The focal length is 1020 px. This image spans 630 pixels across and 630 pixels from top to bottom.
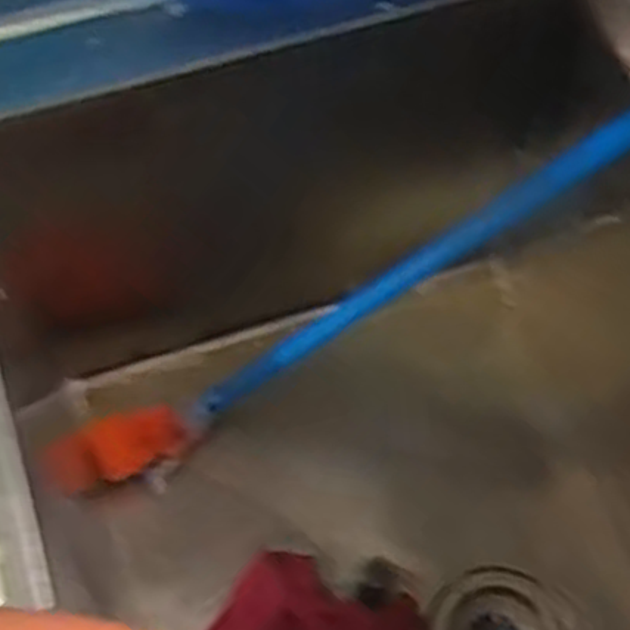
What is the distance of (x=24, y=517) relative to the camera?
20.29 inches

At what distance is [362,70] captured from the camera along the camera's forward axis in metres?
0.82

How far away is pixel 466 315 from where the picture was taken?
96.9cm

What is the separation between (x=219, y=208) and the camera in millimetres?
878

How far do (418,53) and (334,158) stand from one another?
4.39 inches

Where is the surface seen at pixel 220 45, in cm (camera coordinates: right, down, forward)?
(-6.0, -17.1, 68.1)

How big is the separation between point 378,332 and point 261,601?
0.28 metres

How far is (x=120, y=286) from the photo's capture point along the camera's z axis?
0.90 metres

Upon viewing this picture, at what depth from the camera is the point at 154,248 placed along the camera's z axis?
2.894 feet

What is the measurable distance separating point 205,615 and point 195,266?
0.999 feet

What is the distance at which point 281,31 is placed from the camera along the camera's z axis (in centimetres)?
67.6

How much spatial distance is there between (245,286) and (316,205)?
0.10 m

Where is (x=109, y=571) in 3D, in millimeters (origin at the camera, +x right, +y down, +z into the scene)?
(-173, 218, 850)

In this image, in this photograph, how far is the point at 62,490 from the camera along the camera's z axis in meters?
0.84

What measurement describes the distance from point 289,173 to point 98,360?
24.5cm

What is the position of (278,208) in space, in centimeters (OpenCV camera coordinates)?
(-3.1, -8.9, 89.4)

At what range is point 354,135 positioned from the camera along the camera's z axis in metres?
0.86
